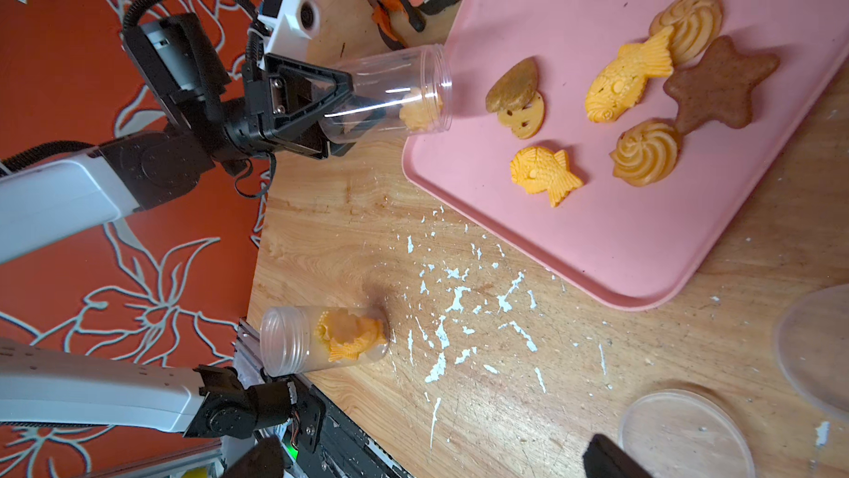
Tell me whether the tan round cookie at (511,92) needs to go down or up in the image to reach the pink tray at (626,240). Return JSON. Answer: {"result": "down"}
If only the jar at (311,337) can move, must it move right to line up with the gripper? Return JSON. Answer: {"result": true}
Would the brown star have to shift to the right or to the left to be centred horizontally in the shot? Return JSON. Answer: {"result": "left"}
